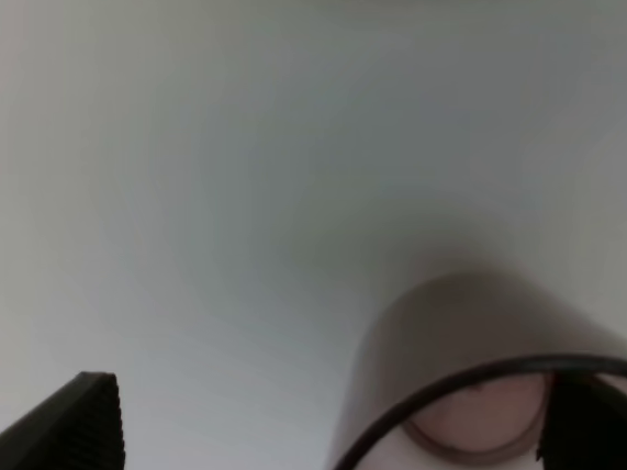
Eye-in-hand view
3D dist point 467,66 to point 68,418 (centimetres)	13.8
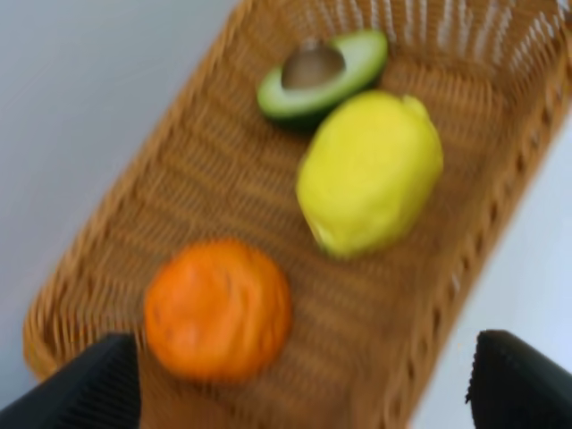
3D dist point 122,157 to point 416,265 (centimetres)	20.9
